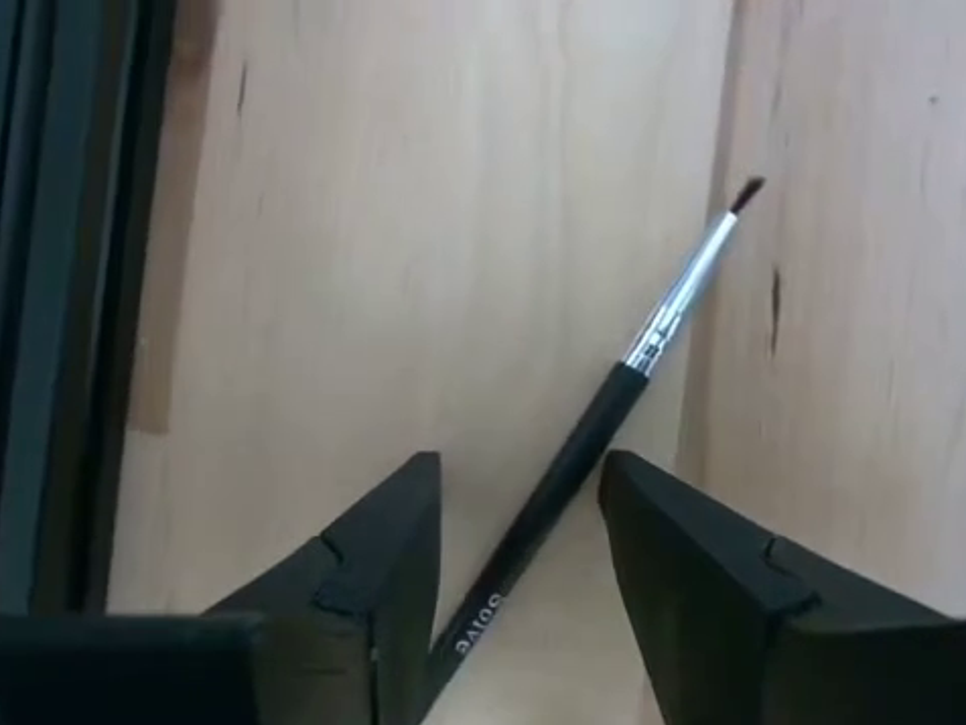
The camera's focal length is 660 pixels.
Q1. the 3d offset from hand to the thin makeup brush at (619,390) in hand frame
Report lengths in inches.
A1. 0.5 to the right; 0.8 up; 0.2 back

